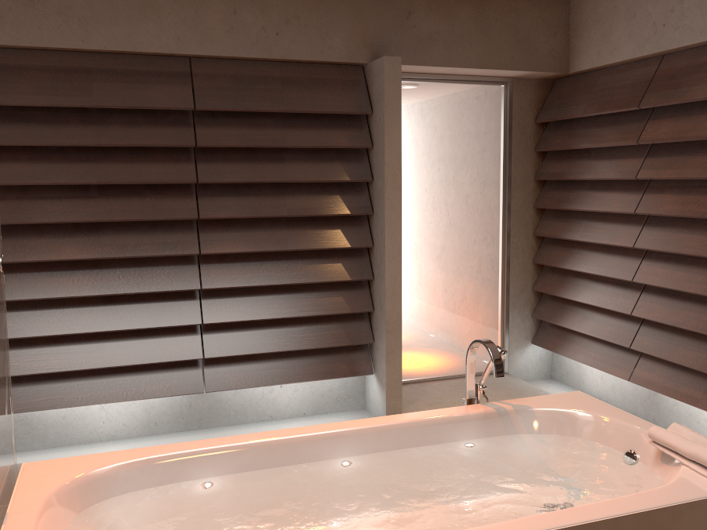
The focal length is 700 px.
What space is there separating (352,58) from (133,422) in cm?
237

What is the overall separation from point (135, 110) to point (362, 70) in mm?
1295

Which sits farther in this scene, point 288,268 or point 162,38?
point 288,268

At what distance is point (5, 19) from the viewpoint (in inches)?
132

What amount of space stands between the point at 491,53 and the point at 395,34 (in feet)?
2.07

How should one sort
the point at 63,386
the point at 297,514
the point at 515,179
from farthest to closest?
the point at 515,179 → the point at 63,386 → the point at 297,514

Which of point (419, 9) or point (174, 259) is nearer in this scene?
point (174, 259)

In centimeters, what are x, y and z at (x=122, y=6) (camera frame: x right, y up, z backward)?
(-117, 130, -351)

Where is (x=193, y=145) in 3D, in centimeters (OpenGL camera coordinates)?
(-83, 62, -363)

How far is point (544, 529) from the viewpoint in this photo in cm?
167

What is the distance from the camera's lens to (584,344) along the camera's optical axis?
4.35 metres

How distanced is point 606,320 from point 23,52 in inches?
138

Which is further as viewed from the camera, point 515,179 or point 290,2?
point 515,179

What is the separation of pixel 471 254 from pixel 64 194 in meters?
2.52

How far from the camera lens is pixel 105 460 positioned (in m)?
2.12

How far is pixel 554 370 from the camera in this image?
4.88 m

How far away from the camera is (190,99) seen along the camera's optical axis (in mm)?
3621

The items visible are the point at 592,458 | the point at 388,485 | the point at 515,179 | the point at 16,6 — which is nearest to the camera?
the point at 388,485

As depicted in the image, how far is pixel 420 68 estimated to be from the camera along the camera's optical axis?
4.17m

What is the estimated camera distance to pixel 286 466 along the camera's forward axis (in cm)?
227

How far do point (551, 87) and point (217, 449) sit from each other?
138 inches

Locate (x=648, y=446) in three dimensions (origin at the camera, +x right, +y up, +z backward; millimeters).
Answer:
(961, -592, -2259)

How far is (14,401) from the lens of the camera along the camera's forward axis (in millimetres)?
3516
